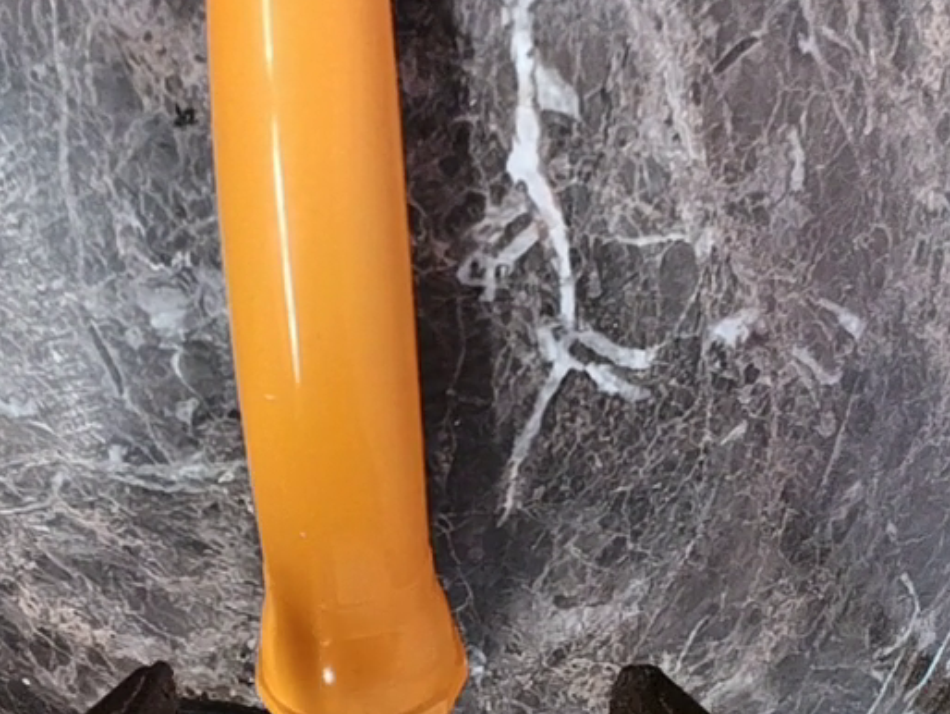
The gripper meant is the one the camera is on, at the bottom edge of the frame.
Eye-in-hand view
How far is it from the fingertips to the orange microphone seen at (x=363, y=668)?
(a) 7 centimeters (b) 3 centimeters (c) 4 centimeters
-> (b)
